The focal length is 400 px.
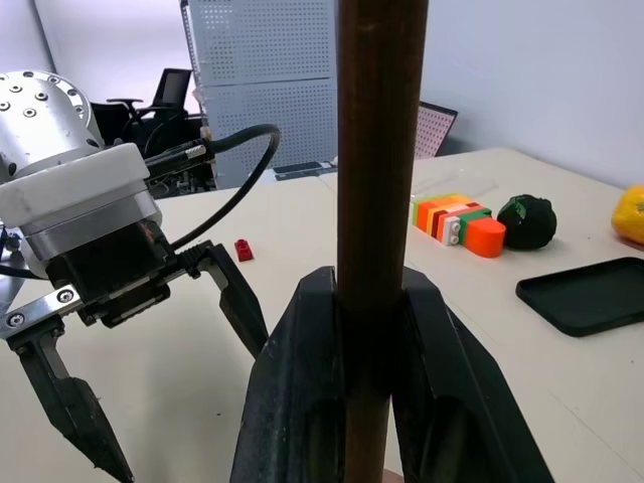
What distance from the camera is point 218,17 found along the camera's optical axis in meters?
1.199

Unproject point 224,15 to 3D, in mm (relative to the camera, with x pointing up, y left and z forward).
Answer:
(686, 281, 1199)

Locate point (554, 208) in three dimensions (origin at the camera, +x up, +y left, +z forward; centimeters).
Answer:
(4.4, -32.6, 54.1)

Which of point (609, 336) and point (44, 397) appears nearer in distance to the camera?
point (44, 397)

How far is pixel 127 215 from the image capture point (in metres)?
0.150

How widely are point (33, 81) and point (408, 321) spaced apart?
0.692ft

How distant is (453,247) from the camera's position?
1.508 ft

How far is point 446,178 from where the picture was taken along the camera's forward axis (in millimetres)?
659

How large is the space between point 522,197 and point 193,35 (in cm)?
113.8

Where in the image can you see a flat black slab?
(584, 294)

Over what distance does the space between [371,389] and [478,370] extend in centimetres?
2.4

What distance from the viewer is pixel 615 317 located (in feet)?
1.063

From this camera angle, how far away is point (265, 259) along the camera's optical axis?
45.1 cm

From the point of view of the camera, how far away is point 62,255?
0.168 metres

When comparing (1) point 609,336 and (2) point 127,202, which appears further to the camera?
(1) point 609,336

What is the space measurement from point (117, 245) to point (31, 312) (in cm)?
4.4

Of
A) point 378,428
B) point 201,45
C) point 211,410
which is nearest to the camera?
point 378,428

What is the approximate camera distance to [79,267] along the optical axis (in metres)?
0.169
